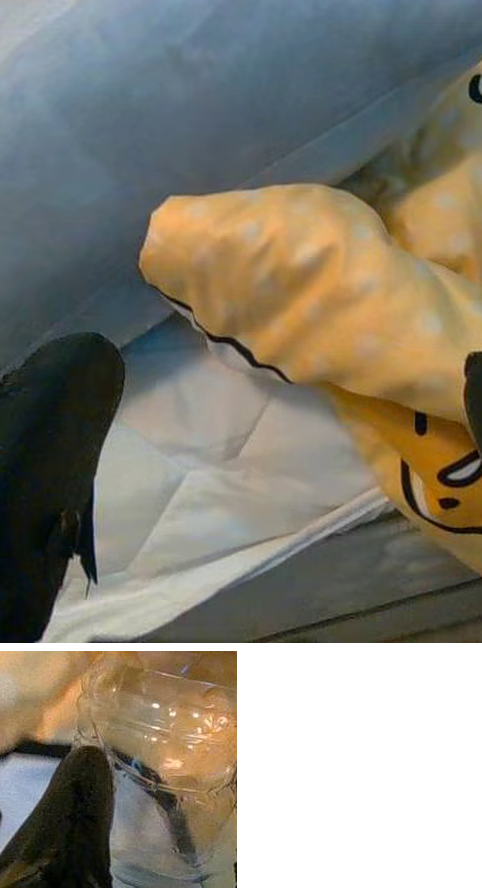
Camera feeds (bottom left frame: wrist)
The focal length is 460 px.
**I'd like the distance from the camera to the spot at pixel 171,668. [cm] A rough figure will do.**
11 cm

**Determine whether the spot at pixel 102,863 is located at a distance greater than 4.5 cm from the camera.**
Yes

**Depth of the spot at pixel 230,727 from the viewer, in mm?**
108 mm

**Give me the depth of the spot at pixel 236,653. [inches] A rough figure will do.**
4 in

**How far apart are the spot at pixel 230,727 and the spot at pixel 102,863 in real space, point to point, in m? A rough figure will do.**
0.05 m

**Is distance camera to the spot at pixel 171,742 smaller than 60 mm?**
No

